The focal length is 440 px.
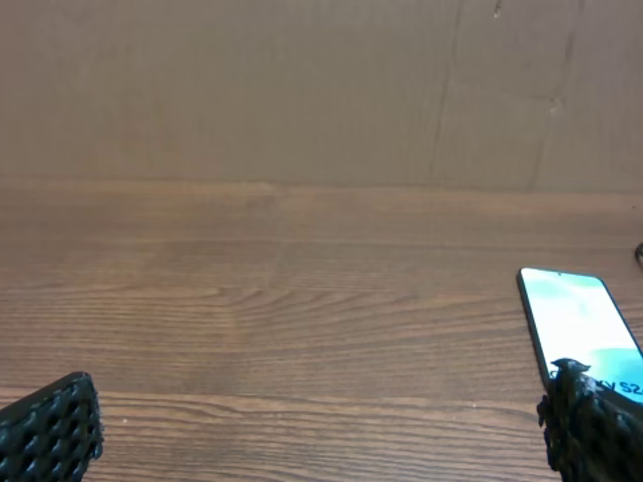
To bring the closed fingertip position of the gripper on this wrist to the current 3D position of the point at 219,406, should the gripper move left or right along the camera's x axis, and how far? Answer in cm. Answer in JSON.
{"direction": "left", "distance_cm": 6.5}

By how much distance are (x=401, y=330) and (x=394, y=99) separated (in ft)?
1.069

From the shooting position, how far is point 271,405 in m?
0.290

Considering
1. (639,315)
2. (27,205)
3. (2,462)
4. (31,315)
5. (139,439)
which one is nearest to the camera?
(2,462)

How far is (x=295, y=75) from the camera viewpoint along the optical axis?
0.543 m

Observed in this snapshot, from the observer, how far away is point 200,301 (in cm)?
38.2

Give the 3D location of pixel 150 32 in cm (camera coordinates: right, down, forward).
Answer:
(-20.7, -25.2, 51.8)

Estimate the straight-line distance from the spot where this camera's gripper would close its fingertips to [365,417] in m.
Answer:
0.208

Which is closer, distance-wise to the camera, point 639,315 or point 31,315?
point 31,315

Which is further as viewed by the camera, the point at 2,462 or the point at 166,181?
the point at 166,181

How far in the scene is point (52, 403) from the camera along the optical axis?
7.4 centimetres

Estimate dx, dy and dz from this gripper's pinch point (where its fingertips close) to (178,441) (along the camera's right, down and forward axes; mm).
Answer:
(-84, 89, 169)

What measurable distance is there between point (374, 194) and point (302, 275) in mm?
212

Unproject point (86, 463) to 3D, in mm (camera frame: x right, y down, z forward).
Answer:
(-47, 45, 85)

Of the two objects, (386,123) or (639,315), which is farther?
(386,123)

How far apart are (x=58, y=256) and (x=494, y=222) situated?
489 mm

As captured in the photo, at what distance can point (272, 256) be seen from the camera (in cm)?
44.8

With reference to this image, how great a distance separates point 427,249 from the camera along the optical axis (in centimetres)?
46.8

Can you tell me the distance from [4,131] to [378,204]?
51.8 centimetres

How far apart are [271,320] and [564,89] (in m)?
0.478

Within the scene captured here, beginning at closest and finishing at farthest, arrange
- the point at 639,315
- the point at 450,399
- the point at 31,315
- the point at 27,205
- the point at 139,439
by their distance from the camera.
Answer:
the point at 139,439 < the point at 450,399 < the point at 31,315 < the point at 639,315 < the point at 27,205

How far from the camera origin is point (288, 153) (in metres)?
0.595

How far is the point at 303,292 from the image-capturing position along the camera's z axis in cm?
39.8

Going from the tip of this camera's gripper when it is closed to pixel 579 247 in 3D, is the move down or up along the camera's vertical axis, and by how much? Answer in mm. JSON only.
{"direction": "up", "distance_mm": 27}

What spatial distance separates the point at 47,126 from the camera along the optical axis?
57.6 centimetres

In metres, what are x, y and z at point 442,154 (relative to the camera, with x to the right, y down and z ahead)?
(0.165, -0.118, 0.598)

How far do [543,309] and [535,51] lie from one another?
34.1 cm
